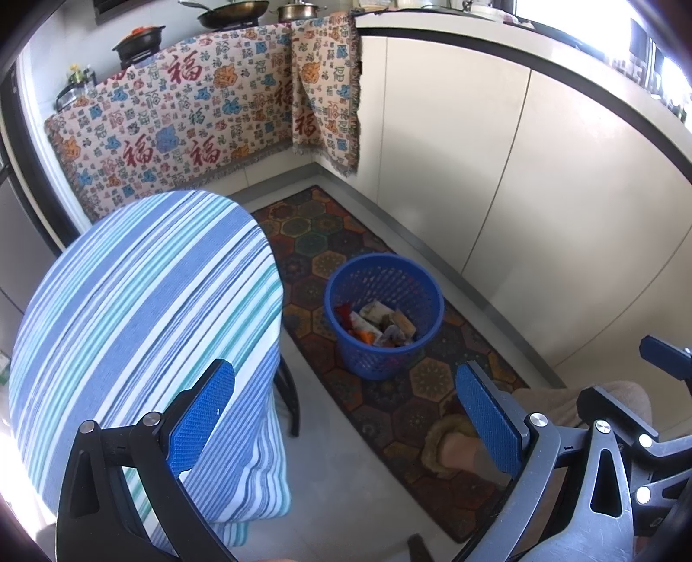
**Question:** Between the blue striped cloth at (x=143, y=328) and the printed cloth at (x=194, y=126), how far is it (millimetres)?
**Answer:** Roughly 816 millimetres.

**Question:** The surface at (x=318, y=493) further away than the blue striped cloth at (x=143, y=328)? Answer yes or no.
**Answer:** Yes

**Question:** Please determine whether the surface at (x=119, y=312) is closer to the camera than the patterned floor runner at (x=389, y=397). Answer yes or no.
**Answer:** Yes

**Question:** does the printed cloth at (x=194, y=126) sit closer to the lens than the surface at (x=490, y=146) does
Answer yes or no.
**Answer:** No

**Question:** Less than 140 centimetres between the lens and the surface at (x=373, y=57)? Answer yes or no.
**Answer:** Yes

